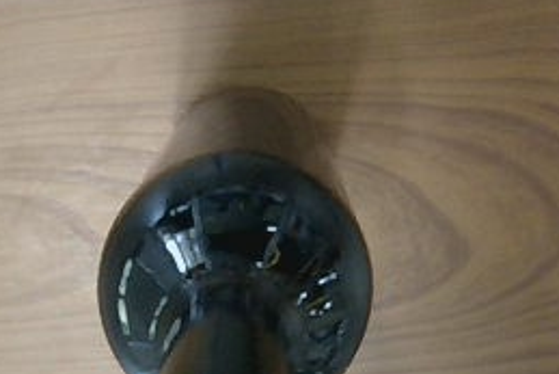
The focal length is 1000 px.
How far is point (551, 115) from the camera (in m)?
0.397
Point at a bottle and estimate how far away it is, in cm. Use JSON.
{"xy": [236, 275], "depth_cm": 23.0}
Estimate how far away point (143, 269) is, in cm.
23.8
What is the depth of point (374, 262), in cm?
41.6
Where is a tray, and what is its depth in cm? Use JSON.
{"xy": [5, 107], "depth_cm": 40.3}
